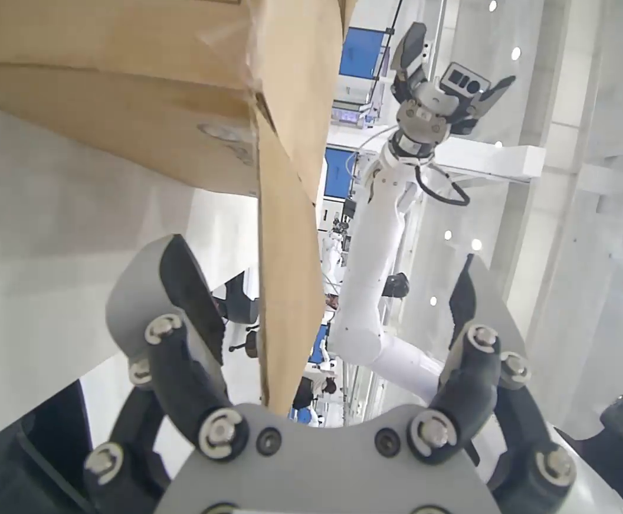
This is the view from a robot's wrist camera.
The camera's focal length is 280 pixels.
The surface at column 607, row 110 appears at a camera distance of 162.2 in.
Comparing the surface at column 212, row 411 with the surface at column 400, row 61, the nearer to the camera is the surface at column 212, row 411.
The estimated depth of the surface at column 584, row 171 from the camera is 178.1 in.
